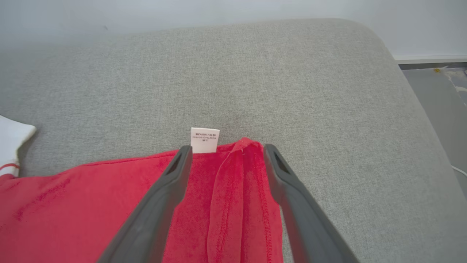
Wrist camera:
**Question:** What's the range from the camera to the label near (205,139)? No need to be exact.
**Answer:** 17 centimetres

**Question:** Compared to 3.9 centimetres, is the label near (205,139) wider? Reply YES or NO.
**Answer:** NO

